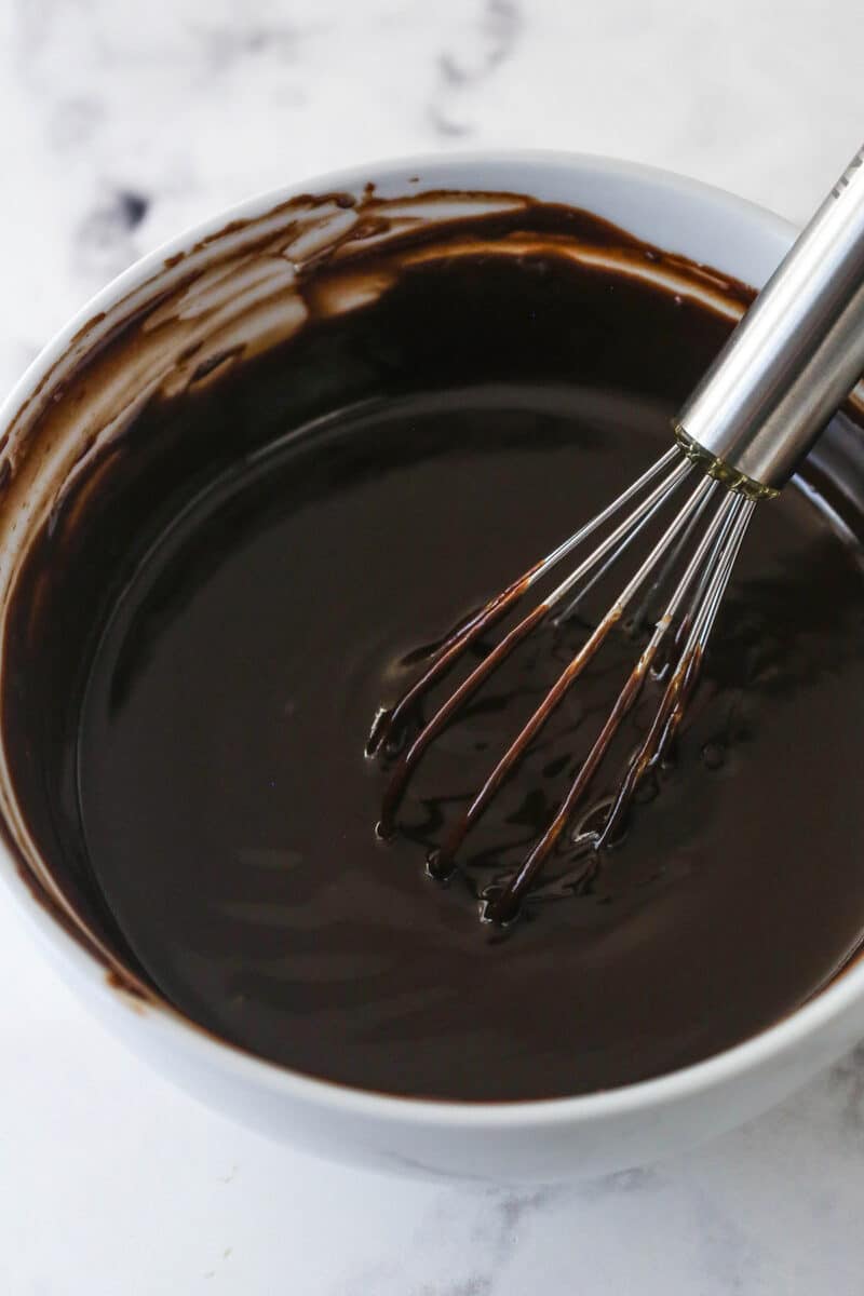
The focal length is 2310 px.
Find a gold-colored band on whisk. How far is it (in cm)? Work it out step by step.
Location: (721, 469)
Edges: (673, 427), (772, 498)
Size in the image = √((772 - 673)² + (498 - 427)²) = 122 px
Physical size ≈ 2.4 cm
Distance from the camera = focal length × physical size / size in the image = 2310 × 2.4 / 122 = 45.4 cm
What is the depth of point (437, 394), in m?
0.535
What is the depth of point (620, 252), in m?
0.497
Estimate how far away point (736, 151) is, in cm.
56.8
